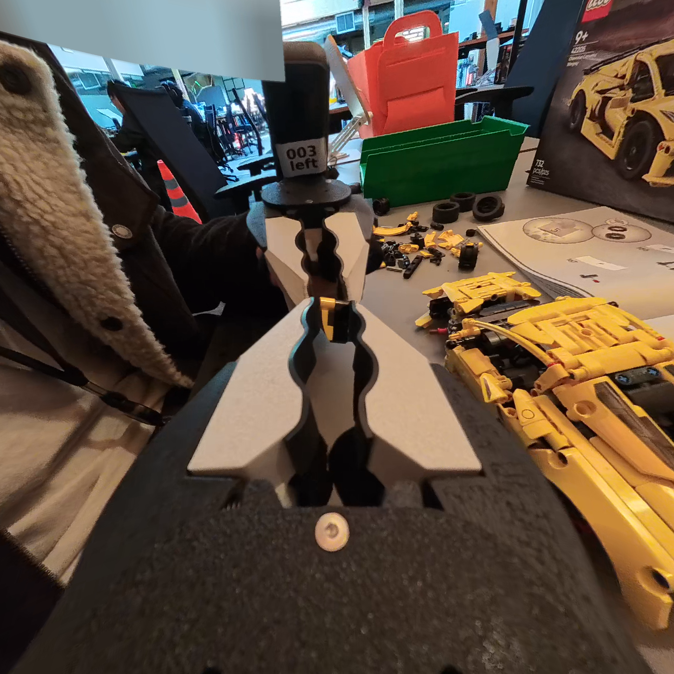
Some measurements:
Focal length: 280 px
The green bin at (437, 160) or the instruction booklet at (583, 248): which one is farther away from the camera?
The more distant is the green bin.

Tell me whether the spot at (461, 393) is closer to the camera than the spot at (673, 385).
Yes.

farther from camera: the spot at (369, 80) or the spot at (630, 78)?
That would be the spot at (369, 80).

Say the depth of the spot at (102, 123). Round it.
It's roughly 3.57 m from the lens.

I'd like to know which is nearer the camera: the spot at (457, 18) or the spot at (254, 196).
The spot at (254, 196) is nearer the lens.

